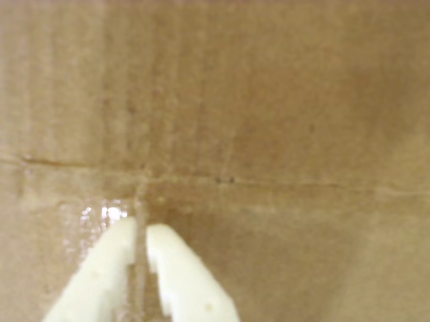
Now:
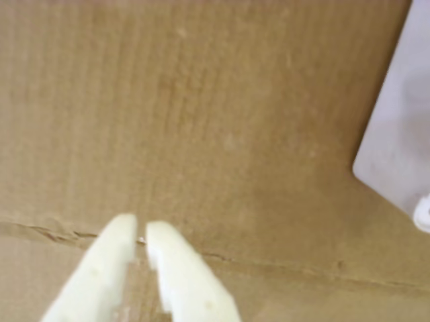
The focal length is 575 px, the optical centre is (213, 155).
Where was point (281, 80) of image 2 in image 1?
out of view
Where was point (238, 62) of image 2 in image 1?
out of view
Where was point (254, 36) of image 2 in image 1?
out of view
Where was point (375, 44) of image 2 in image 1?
out of view
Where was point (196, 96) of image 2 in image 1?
out of view
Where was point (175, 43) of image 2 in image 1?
out of view
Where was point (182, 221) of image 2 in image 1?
[127, 109]
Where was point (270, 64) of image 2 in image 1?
out of view
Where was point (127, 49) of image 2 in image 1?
out of view
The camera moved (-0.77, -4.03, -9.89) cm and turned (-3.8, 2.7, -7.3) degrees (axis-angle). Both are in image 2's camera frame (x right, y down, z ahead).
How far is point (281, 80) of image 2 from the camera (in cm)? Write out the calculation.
In image 1: out of view, so can't triangulate
Depth ≈ 18.5 cm
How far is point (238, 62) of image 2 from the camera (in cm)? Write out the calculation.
In image 1: out of view, so can't triangulate
Depth ≈ 17.9 cm
